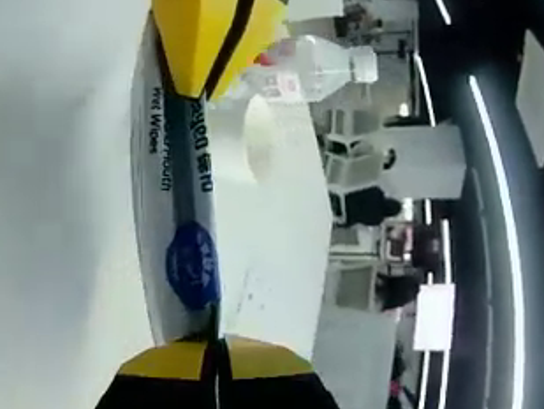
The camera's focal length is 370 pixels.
The camera depth at point (194, 6) is 0.3 feet.
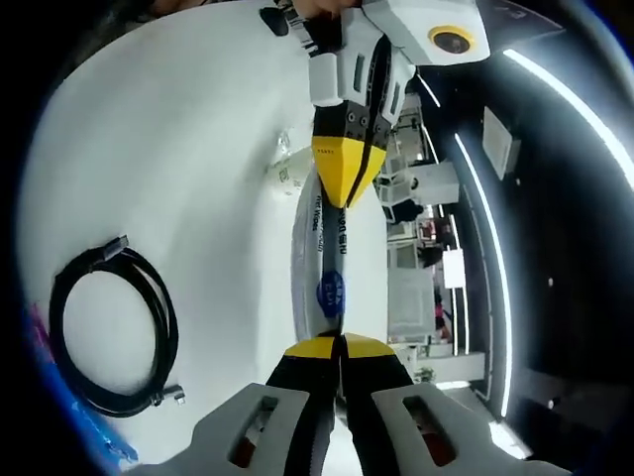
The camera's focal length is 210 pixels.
The camera depth at point (240, 104) is 0.7 feet.
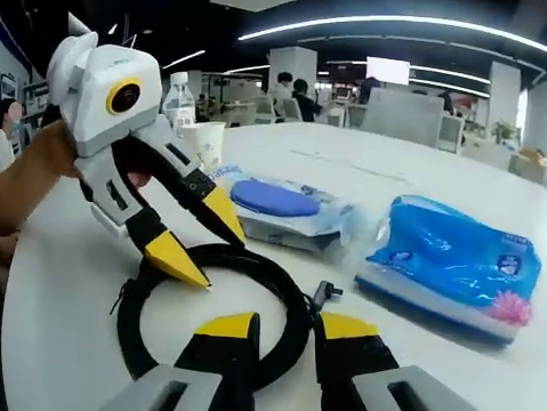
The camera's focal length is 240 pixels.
The camera depth at point (307, 53) is 14.8 feet.
